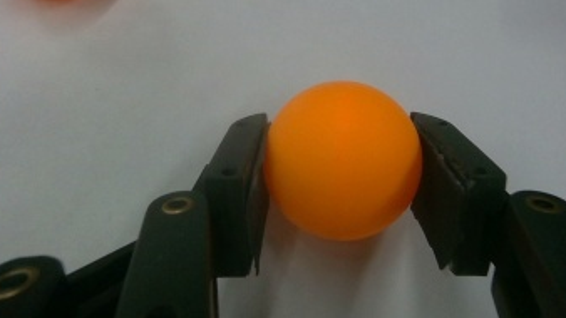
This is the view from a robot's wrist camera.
What's the orange ball at pixel x=344, y=148's width?
[1] 5.5 cm
[2] 3.4 cm
2
What's the distance from my viewpoint to the orange ball at pixel x=344, y=148?
[1] 29.1 cm
[2] 7.0 cm
[3] 14.3 cm
2
